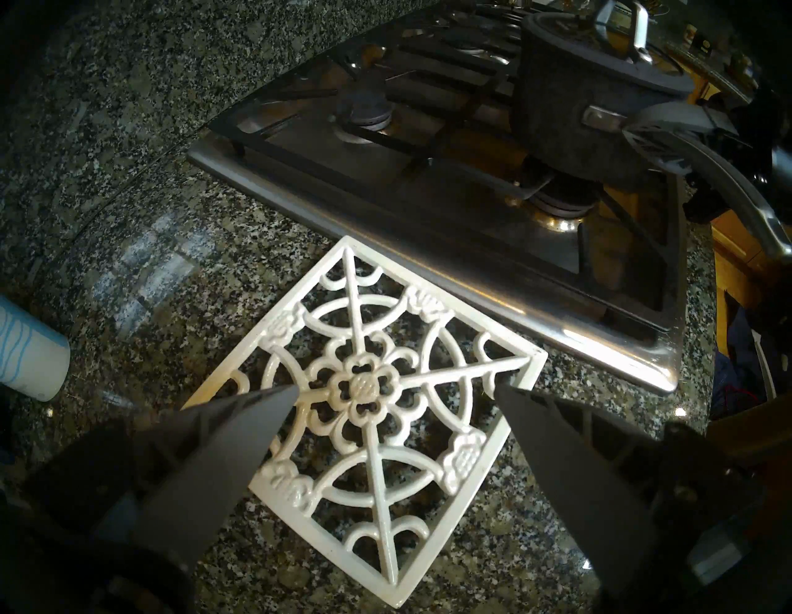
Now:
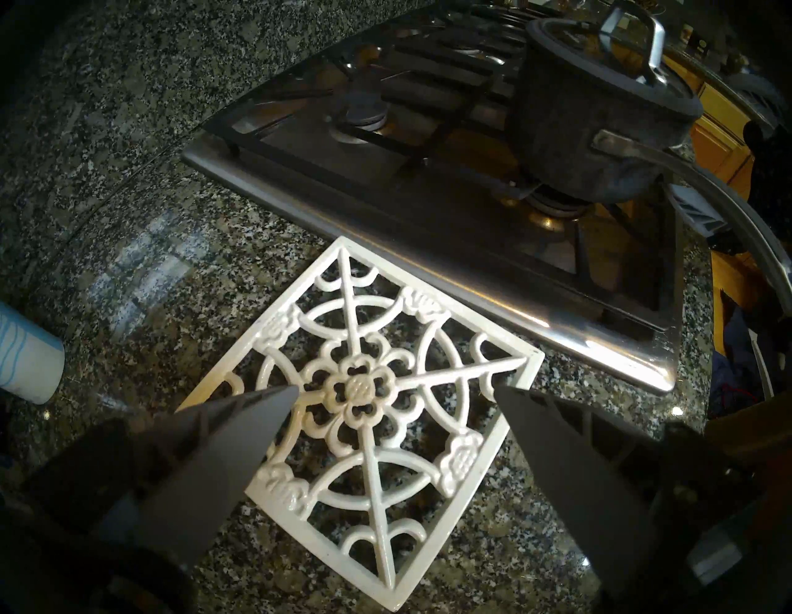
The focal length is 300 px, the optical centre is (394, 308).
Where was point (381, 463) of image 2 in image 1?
[385, 460]
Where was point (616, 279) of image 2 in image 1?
[619, 279]
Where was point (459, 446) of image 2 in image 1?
[462, 444]
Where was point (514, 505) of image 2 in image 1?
[517, 504]
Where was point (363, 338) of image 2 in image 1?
[367, 337]
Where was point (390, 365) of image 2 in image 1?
[394, 364]
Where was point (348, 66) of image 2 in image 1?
[353, 66]
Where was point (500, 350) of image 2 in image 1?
[504, 350]
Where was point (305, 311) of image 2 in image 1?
[310, 310]
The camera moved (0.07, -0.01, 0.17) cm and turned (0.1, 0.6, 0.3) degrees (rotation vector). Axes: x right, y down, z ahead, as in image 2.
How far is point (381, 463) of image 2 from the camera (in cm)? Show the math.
In image 1: (385, 460)
Lens distortion: small
With the camera's turn undone = (385, 460) rotated by (-0.1, -0.6, -0.3) degrees = (383, 461)
Parallax in x = 383 - 381 = 2 px, too small to triangulate
Depth ≈ 16.9 cm
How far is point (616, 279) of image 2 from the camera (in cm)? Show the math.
In image 1: (619, 279)
Lens distortion: too large to triangulate
Depth ≈ 23.1 cm
